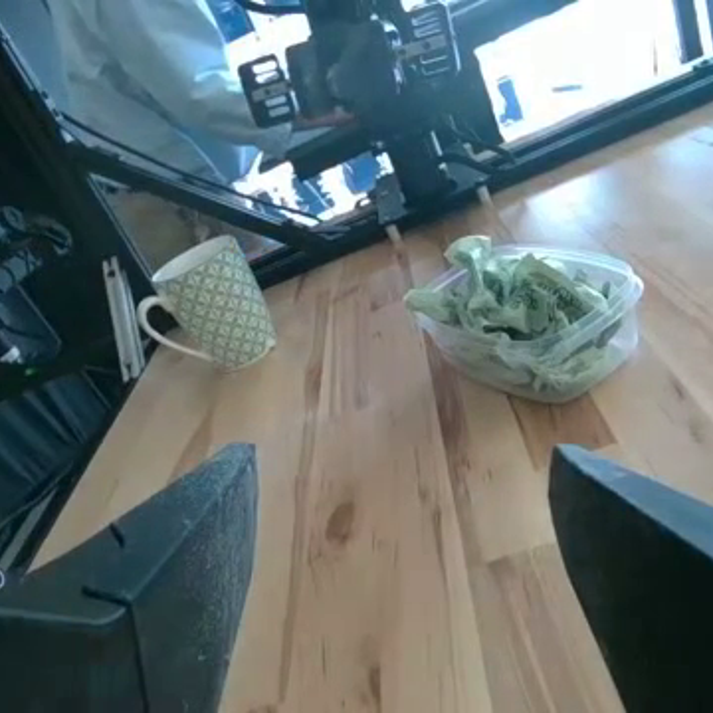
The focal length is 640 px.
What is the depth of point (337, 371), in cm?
50.6
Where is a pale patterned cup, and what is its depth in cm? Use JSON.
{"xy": [210, 298], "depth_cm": 55.0}
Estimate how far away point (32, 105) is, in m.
0.717
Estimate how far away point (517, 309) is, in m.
0.371
